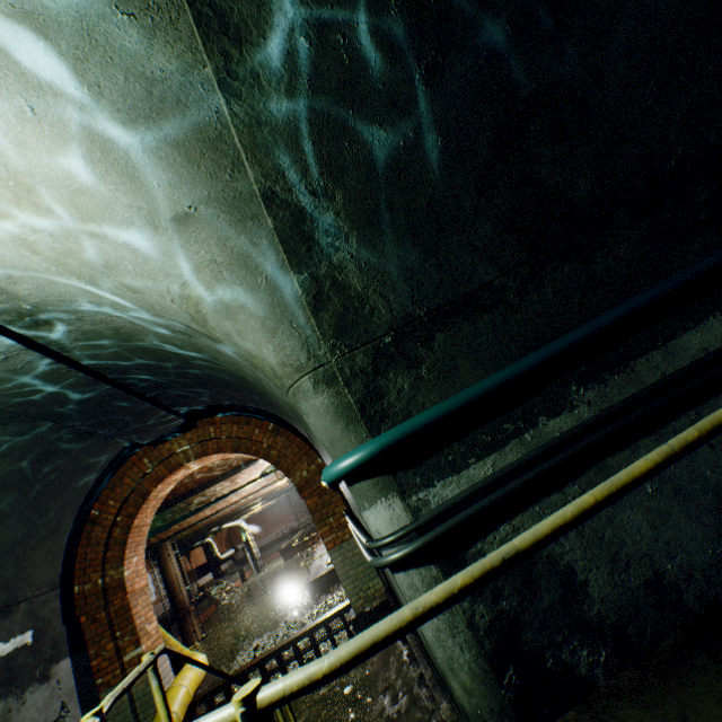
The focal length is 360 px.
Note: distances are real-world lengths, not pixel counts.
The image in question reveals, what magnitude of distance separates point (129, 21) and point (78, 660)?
25.5 feet

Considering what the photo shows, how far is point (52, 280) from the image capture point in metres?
2.45

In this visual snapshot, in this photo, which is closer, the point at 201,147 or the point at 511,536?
the point at 201,147

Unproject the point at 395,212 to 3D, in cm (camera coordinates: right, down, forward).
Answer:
(22, -96, 235)

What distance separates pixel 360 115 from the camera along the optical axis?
211 cm

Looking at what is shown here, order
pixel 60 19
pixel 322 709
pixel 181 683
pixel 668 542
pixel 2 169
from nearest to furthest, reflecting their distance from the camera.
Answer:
1. pixel 60 19
2. pixel 2 169
3. pixel 668 542
4. pixel 322 709
5. pixel 181 683

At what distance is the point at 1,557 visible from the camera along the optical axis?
4.61 m

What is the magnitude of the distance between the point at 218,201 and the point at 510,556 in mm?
2141

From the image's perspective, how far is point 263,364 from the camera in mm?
2455

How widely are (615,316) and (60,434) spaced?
6.14 meters

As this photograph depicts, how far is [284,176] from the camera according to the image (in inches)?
82.5

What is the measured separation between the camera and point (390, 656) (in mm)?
4684

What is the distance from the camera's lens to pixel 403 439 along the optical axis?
2.14 m

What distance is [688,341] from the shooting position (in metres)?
2.30

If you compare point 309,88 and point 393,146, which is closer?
point 309,88

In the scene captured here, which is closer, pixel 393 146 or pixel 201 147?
pixel 201 147

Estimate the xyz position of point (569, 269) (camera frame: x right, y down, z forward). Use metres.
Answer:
(1.43, -0.63, 2.48)

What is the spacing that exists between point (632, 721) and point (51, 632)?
23.0ft

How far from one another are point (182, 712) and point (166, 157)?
287 inches

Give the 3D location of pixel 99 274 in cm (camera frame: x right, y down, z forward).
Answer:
(-170, -56, 235)

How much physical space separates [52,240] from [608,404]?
3538mm

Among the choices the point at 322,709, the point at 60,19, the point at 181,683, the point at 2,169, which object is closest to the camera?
the point at 60,19

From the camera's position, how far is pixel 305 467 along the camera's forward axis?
669 centimetres
